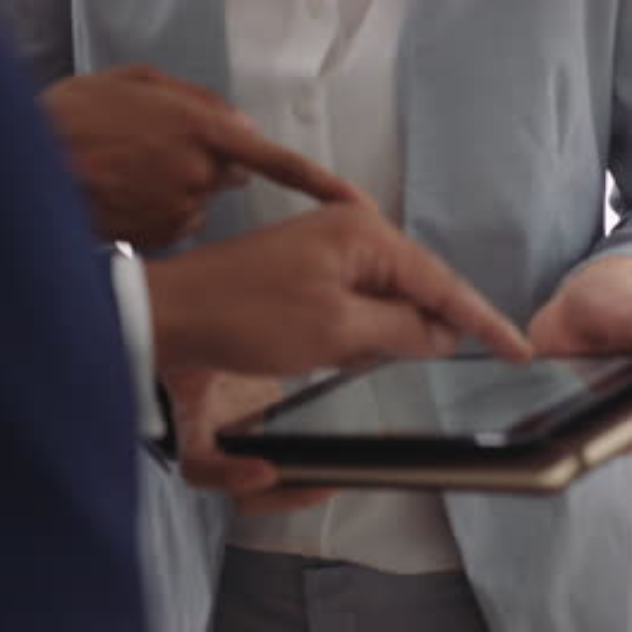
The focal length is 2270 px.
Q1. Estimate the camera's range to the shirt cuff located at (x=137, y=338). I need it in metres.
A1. I'd estimate 0.980 m.

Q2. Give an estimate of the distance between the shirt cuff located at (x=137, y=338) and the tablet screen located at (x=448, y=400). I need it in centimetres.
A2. Best guess: 20.6 cm.

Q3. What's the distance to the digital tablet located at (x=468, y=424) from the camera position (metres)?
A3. Roughly 1.080 m from the viewpoint.

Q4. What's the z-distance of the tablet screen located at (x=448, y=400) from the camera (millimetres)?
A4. The camera is 1132 mm from the tablet screen located at (x=448, y=400).

